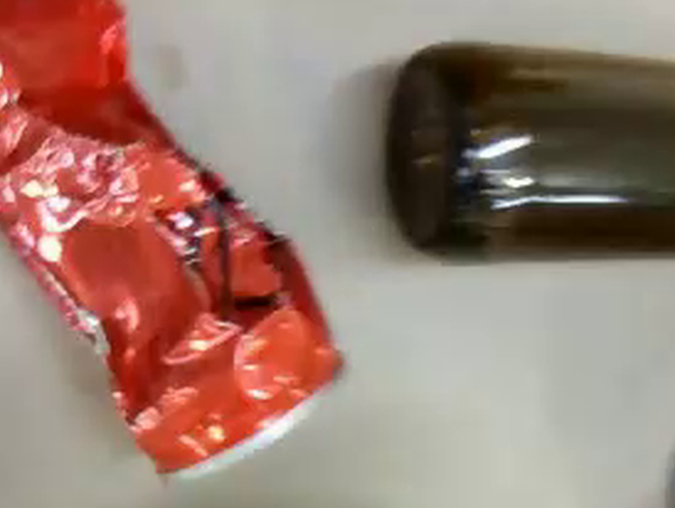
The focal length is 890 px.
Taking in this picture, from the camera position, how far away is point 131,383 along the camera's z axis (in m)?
0.183

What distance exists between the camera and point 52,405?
21.6 centimetres

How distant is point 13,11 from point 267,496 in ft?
0.454

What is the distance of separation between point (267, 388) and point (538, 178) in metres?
0.077

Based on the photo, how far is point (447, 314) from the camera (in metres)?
0.246

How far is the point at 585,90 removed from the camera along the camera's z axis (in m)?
0.206

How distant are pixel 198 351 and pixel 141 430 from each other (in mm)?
21

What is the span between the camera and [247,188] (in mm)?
231

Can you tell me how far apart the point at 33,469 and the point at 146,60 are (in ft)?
0.359

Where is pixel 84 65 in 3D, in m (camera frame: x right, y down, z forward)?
(-0.054, -0.042, 0.188)

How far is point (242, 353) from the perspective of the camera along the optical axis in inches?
7.16

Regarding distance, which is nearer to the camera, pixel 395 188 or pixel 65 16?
pixel 65 16

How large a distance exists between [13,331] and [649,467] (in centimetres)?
19.3

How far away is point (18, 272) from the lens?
214 millimetres

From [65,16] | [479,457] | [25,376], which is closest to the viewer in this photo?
[65,16]

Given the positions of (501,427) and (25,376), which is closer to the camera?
(25,376)

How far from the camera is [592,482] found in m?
0.260

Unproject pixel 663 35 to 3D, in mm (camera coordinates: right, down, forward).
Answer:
(105, -71, 269)

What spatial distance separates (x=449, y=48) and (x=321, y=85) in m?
0.042

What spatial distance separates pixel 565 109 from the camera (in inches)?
7.95

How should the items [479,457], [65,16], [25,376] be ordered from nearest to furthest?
[65,16], [25,376], [479,457]

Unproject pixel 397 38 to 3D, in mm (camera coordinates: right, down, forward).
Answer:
(17, -60, 243)

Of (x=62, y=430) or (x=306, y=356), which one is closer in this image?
(x=306, y=356)
